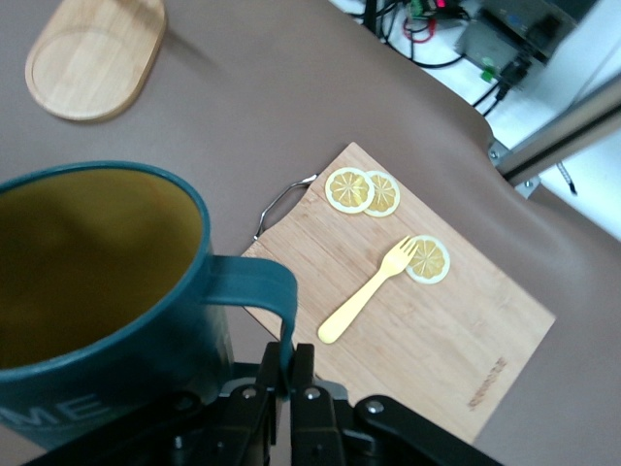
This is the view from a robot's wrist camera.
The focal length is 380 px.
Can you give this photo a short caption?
Robot gripper holding a mug above a tabletop
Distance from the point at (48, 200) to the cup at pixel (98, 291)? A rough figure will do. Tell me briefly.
Around 0.04 metres, point to point.
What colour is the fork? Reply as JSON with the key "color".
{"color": "yellow"}
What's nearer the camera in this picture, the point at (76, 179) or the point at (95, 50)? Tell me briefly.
Closer: the point at (76, 179)
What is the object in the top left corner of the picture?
A small rounded wooden tray
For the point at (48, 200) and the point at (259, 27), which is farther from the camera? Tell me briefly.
It would be the point at (259, 27).
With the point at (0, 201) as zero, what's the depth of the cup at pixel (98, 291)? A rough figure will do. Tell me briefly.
Just about 0.04 metres.
